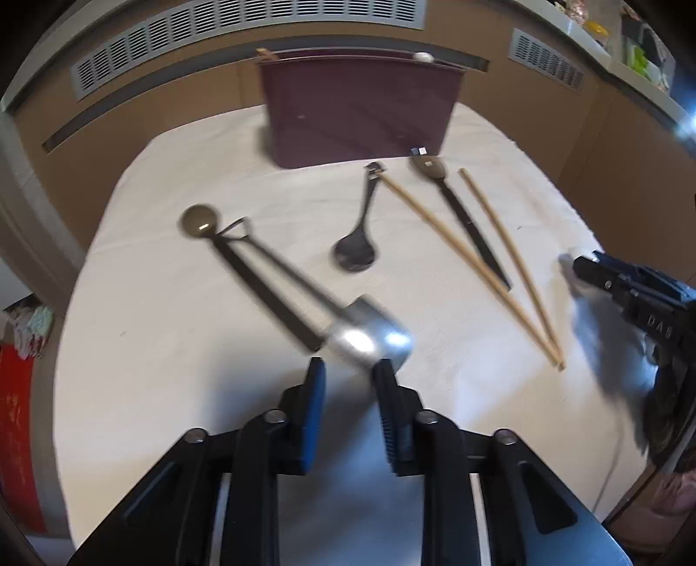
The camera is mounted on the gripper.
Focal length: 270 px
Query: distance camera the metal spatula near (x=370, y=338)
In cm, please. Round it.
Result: 13 centimeters
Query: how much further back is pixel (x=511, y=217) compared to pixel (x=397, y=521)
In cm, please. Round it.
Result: 11 centimeters
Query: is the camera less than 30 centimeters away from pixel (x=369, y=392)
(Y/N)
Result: Y
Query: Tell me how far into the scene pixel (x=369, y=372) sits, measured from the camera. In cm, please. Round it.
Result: 13 centimeters
